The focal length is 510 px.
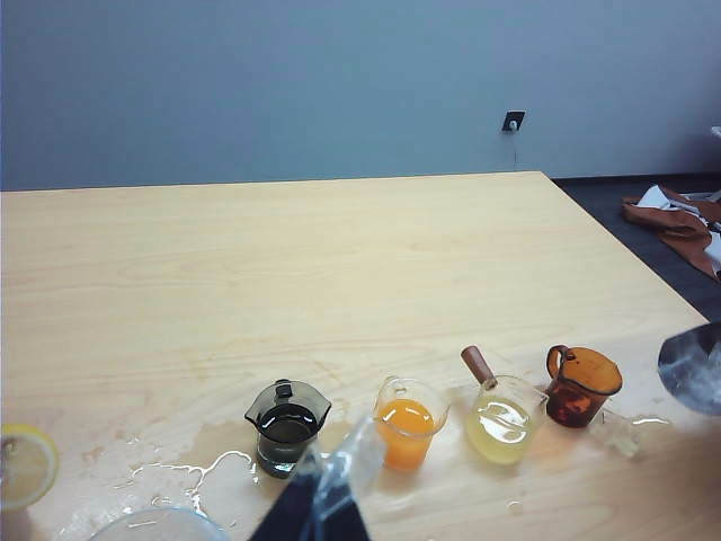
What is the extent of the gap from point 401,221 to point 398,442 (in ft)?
1.32

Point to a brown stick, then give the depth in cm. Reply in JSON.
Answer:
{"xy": [479, 363], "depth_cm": 50.1}

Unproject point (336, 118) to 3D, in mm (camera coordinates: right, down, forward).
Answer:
(-126, -569, 1904)

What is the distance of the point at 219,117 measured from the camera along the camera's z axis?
1730 millimetres

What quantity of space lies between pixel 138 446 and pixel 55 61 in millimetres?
1450

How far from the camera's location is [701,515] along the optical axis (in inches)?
17.99

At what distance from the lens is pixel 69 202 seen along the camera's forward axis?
67.6 cm

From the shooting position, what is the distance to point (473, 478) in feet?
1.49

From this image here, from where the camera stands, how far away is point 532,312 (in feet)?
2.11

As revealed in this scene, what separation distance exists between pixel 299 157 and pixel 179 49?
1.800ft

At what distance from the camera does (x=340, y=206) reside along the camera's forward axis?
2.520 ft

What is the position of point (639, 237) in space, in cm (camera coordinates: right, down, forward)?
(125.2, -16.1, 239.1)

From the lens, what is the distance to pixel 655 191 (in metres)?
2.59

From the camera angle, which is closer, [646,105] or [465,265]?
[465,265]

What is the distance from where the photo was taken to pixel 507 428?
0.46 m

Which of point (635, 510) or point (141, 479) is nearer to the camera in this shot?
point (141, 479)

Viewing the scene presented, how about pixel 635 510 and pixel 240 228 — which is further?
pixel 240 228

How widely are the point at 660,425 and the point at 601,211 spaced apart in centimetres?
220.1

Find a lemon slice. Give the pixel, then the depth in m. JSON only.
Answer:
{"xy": [24, 464], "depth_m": 0.310}
